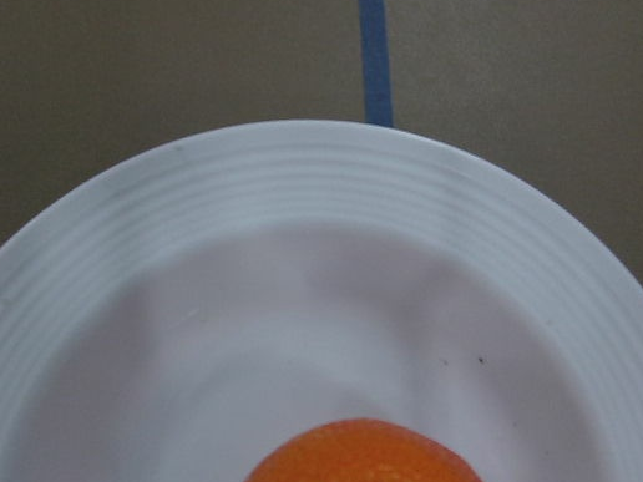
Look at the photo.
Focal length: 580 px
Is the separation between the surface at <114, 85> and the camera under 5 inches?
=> no
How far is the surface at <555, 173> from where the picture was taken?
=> ~8.1 inches
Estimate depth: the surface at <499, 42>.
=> ~8.7 inches
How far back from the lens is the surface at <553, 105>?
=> ~8.4 inches
